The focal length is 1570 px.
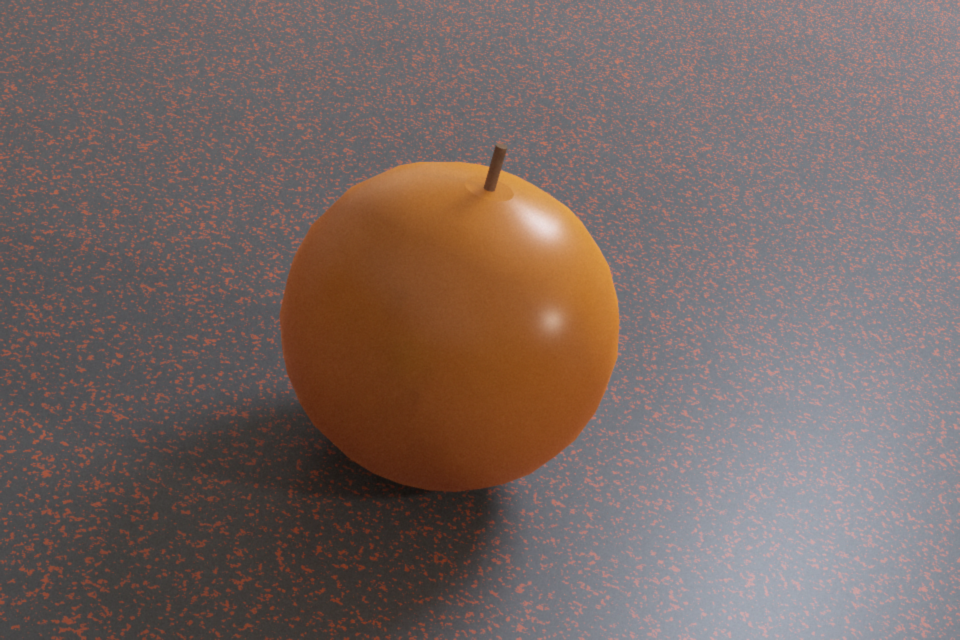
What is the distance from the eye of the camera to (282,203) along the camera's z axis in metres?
0.452

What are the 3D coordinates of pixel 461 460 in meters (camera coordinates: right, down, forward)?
(-0.004, 0.029, 0.324)

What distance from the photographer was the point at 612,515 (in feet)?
1.191

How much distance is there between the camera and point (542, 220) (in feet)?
1.080

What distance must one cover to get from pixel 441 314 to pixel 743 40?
1.368ft

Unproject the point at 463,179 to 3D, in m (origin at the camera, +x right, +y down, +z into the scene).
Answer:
(-0.004, -0.030, 0.333)

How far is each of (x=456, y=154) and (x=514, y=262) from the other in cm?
19.9

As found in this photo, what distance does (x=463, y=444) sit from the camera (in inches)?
12.62

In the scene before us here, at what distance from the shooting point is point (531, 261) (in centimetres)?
32.0

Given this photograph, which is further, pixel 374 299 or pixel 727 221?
pixel 727 221

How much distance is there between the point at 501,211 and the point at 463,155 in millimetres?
189

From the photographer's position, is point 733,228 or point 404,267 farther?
point 733,228

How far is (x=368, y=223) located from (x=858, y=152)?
334 millimetres

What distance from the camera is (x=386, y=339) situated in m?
0.313

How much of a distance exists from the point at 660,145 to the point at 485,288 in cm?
26.3

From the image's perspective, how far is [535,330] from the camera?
31.6 cm

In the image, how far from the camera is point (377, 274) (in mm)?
316

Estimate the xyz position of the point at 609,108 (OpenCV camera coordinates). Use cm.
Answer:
(4.8, -7.8, 58.1)

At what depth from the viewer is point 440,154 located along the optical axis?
50.8 centimetres

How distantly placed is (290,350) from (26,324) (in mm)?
75
